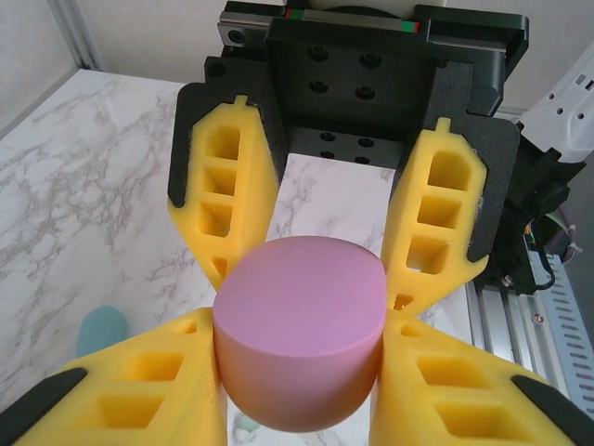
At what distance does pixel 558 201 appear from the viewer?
0.40m

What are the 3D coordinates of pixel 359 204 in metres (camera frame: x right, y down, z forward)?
(0.092, -0.025, 0.514)

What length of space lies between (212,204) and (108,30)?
78.5 centimetres

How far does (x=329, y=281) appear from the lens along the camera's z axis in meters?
0.08

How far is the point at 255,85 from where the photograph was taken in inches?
4.35

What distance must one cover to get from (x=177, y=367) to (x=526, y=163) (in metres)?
0.42

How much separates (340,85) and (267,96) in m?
0.03

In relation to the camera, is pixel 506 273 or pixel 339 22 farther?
pixel 506 273

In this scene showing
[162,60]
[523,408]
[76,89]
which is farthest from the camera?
[162,60]

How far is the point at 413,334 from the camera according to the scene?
7.7cm

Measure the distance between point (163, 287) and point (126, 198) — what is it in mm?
159

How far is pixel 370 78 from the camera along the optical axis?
11.6 cm

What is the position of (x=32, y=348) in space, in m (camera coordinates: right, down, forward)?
(-0.268, 0.128, 0.367)

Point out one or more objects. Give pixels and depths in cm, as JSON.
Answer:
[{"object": "teal blob", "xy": [101, 331], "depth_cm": 35.7}]

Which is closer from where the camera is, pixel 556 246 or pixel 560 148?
pixel 560 148

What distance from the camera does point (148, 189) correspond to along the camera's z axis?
0.52 meters

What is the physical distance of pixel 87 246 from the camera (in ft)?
1.47

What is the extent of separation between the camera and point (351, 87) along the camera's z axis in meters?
0.12
